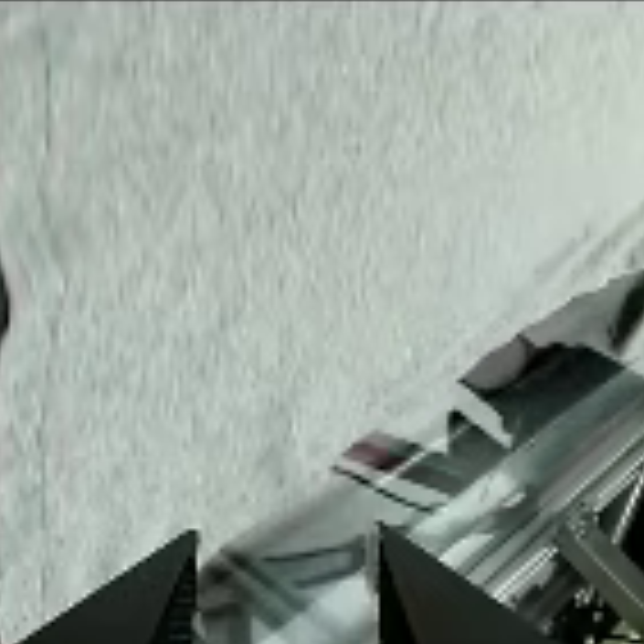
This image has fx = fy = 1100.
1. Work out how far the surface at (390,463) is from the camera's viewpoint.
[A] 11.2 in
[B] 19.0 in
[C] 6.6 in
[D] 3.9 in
[B]
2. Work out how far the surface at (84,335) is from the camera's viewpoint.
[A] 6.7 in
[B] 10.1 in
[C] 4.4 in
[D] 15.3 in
[B]
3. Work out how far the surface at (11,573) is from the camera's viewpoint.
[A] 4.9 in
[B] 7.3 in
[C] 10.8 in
[C]
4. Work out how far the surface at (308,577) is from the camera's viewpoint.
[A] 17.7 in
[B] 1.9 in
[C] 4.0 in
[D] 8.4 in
[A]
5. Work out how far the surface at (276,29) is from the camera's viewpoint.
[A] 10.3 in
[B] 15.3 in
[A]
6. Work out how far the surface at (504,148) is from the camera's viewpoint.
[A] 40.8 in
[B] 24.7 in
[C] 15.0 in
[C]
